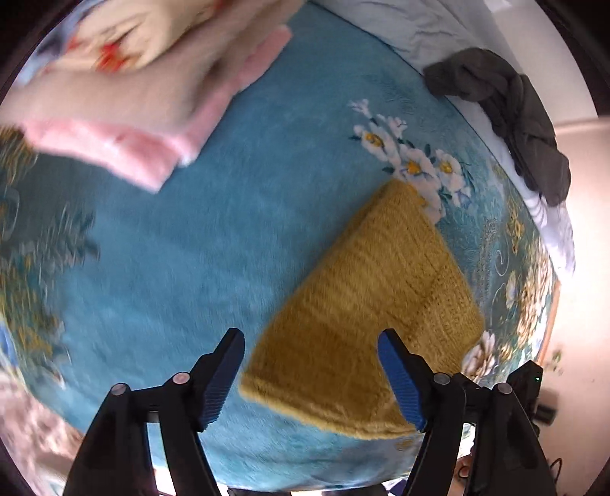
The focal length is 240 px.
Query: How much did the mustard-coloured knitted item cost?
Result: The photo can't tell me what it cost.
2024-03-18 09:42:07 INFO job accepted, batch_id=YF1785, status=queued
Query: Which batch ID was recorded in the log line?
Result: YF1785
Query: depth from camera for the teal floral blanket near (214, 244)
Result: 193 millimeters
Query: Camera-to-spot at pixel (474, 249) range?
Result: 327 millimeters
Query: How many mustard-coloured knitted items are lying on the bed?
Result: Just one.
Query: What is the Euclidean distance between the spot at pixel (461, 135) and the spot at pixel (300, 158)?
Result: 336 millimeters
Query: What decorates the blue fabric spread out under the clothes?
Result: It has a floral design that includes white flowers with yellow centres.
